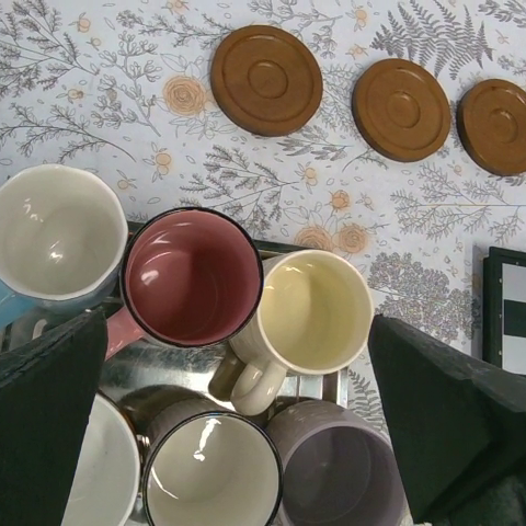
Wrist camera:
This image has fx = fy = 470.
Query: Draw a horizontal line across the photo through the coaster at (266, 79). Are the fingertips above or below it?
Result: below
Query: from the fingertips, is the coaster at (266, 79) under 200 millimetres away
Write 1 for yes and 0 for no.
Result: 0
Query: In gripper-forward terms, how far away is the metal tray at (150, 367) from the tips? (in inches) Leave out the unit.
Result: 4.1
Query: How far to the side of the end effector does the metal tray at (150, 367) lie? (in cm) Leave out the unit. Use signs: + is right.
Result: -7.4
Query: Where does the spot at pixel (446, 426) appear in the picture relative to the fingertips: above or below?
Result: below
